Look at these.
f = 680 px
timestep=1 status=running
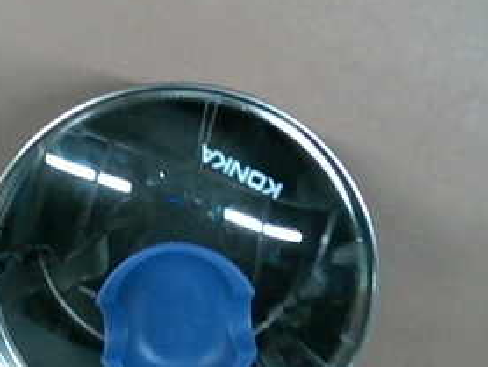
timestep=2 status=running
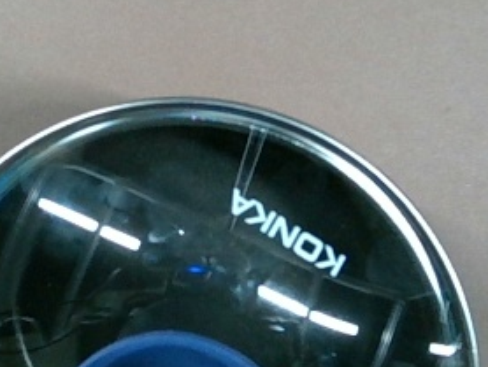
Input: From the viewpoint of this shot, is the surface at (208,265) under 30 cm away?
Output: yes
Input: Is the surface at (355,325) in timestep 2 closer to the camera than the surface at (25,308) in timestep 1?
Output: yes
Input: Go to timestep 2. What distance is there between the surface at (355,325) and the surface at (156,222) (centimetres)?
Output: 6.5 cm
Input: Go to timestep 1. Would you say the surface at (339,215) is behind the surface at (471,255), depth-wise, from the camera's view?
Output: no
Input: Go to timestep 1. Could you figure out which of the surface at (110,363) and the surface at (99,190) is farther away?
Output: the surface at (99,190)
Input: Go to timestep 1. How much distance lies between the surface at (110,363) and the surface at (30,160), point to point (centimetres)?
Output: 8.9 cm
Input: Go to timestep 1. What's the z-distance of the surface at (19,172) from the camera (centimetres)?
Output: 27.2 cm
